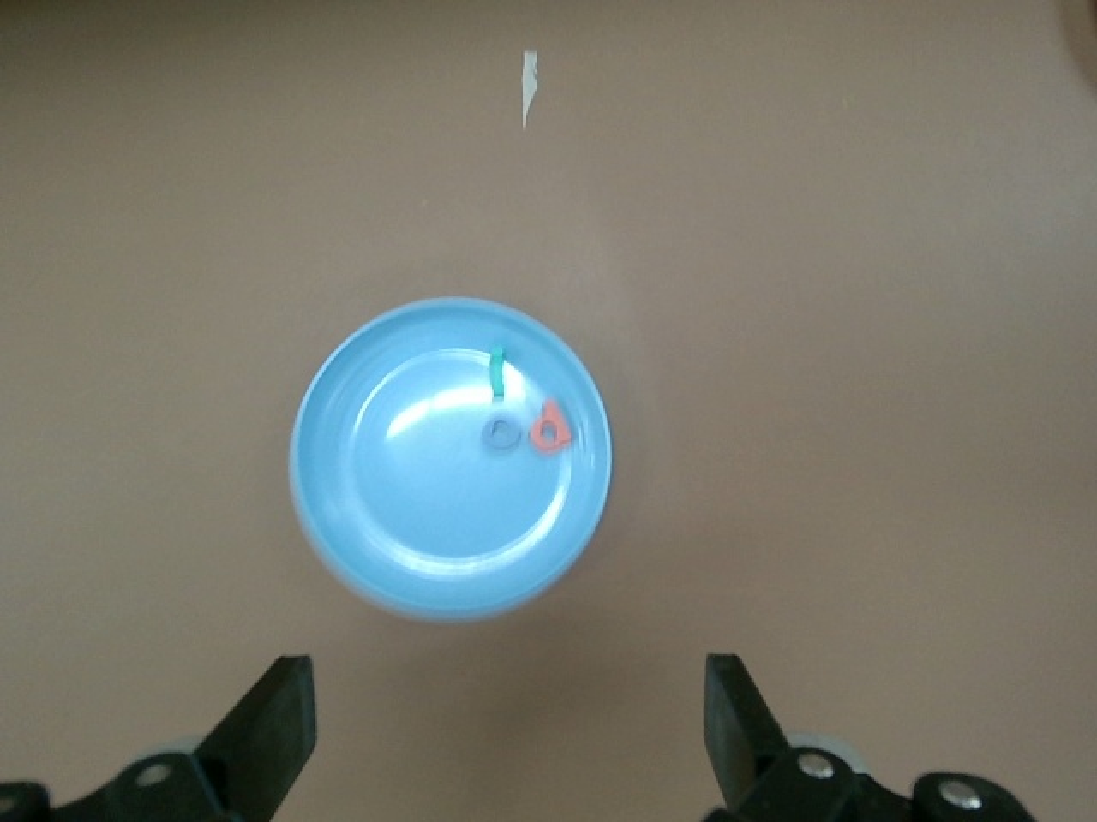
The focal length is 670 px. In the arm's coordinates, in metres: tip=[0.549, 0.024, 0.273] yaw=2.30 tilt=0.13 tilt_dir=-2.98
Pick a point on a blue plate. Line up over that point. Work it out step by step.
Blue plate: at (451, 452)
Spot straight below the gripper: (509, 524)
Gap right in the image ≈ -0.037 m
Gap up in the image ≈ 0.047 m
Image right, in the arm's axes = (cos(yaw), sin(yaw)) = (cos(2.30), sin(2.30)) = (-0.666, 0.746)
Image up, in the arm's axes = (-sin(yaw), cos(yaw)) = (-0.746, -0.666)
Move = gap right × image right + gap up × image up = -0.037 × (-0.666, 0.746) + 0.047 × (-0.746, -0.666) = (-0.010, -0.059) m
New position = tip + move = (0.549, 0.024) + (-0.010, -0.059) = (0.539, -0.035) m
Distance to move = √((-0.010)² + (-0.059)²) = 0.060 m
Lined up to begin with (within 0.02 m)? 0.060 ≥ 0.02, so no
